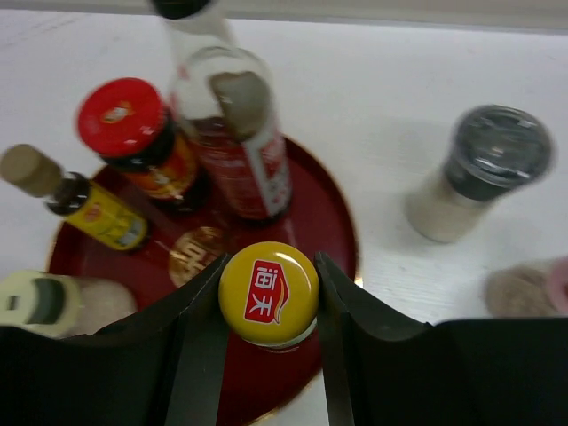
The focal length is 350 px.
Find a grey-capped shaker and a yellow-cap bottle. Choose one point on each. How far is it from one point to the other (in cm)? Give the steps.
Grey-capped shaker: at (501, 151), depth ≈ 22.3 cm
Yellow-cap bottle: at (269, 287), depth ≈ 10.8 cm
Difference in the image plane ≈ 15.8 cm
Depth difference = 22.3 − 10.8 = 11.5 cm
Distance = √(difference in the image plane² + depth difference²) = √(15.8² + 11.5²) = 19.5 cm
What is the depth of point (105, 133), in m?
0.245
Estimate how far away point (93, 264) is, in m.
0.356
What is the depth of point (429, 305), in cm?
31.8
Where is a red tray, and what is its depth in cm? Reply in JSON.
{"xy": [261, 379], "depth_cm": 30.4}
